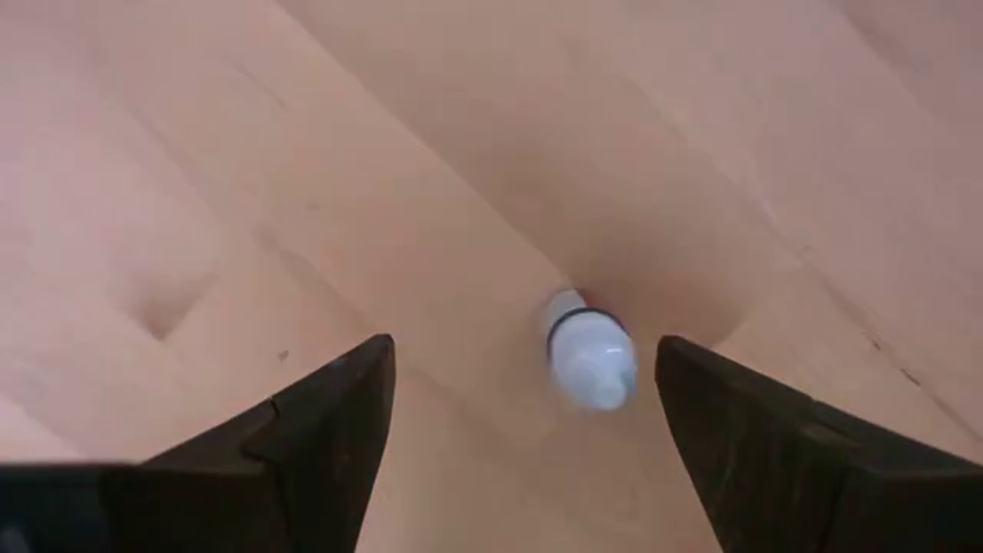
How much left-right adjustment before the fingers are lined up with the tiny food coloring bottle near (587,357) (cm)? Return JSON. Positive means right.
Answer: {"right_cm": 1.0}
